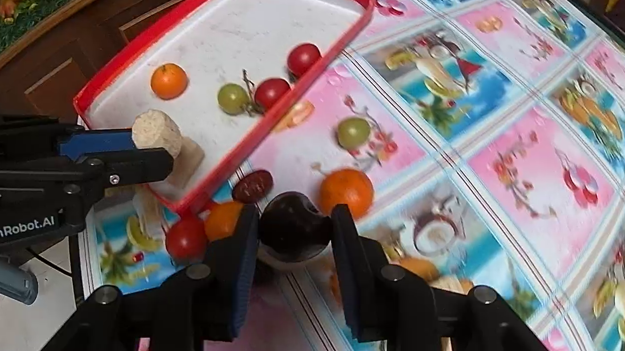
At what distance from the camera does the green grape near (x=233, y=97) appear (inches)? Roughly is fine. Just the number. 10
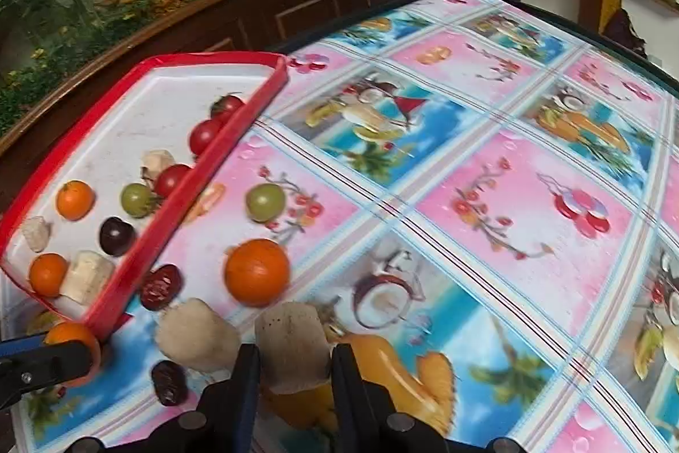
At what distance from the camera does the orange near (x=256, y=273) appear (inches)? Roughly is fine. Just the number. 7
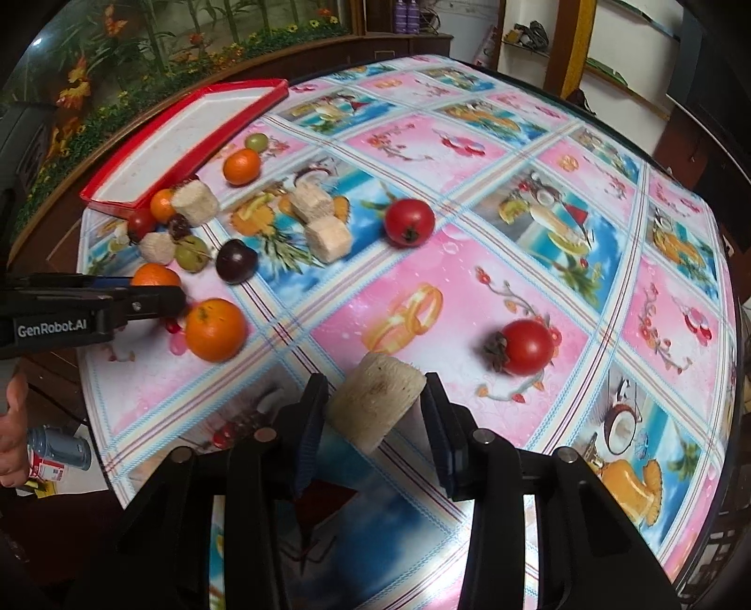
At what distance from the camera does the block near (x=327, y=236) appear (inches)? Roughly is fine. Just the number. 6
